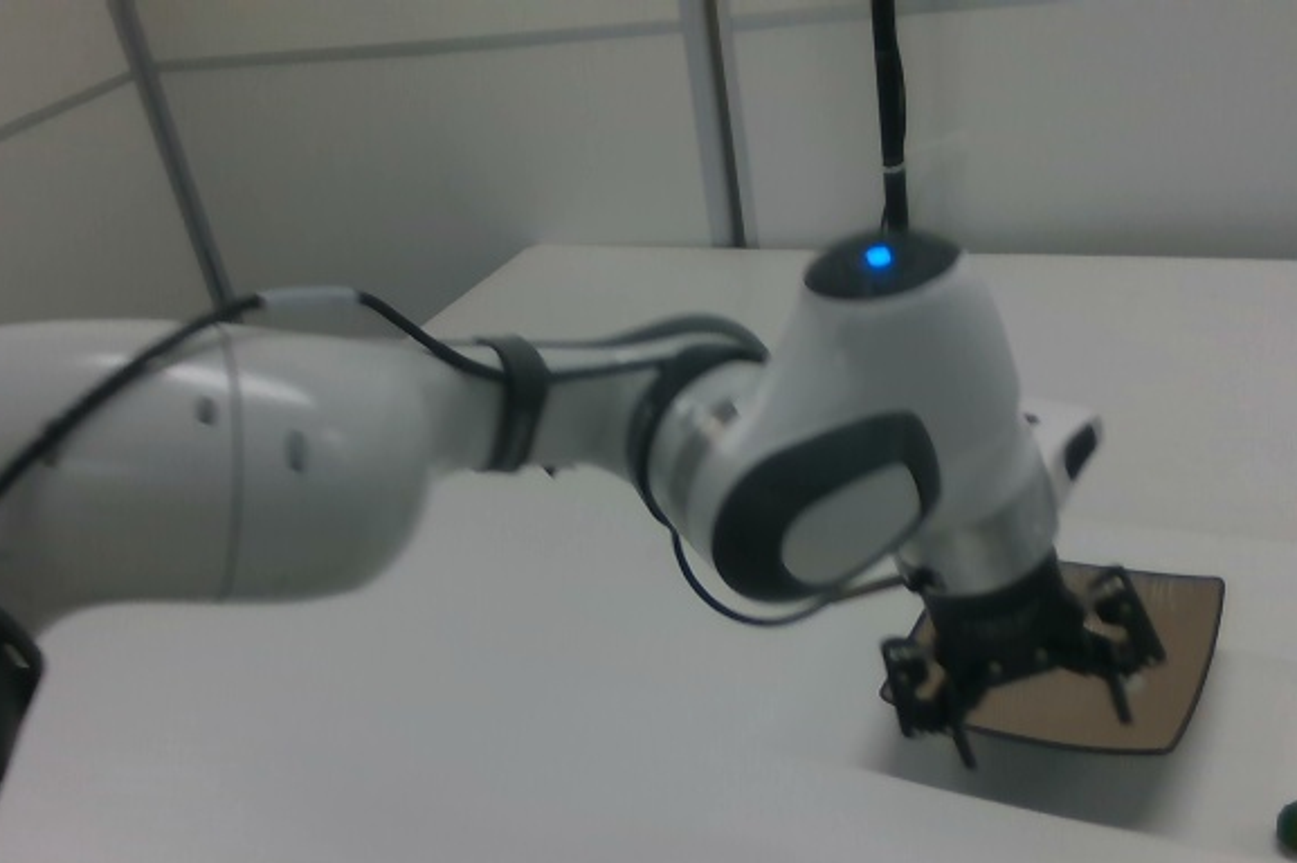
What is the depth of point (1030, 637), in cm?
71.5
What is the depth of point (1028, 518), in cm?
66.6
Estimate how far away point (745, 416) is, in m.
0.615
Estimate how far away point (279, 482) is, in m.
0.495
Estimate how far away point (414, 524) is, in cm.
55.8
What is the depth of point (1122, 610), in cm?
73.6
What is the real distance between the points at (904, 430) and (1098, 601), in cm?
21.0
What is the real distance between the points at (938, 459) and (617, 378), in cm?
16.3
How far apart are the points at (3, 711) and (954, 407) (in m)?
0.407
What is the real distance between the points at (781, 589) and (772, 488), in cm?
5.3
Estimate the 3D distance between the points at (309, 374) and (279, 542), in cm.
6.4
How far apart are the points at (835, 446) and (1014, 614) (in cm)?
17.3
